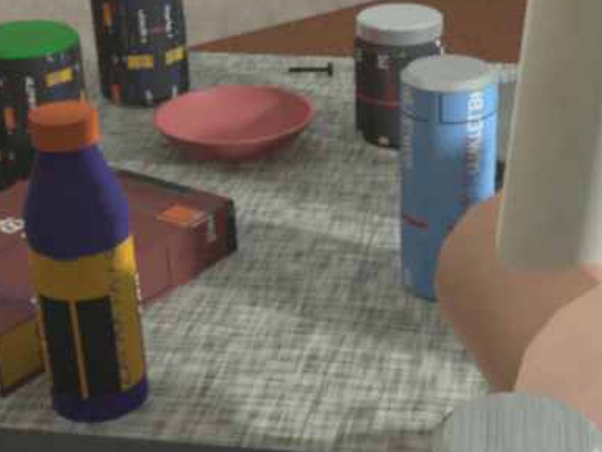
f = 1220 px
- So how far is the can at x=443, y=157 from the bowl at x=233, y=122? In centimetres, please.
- Approximately 32.4 cm.
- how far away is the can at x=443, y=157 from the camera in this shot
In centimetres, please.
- Maybe 65.6 cm.
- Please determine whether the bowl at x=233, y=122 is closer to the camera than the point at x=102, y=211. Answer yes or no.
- no
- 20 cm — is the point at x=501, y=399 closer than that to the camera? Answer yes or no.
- no
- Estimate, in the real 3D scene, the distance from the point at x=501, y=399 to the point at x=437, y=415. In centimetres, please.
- Around 22.7 cm.
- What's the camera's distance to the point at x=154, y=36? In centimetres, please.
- About 97.6 cm.
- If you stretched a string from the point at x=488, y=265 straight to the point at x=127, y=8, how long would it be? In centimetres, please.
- Just about 56.6 cm.
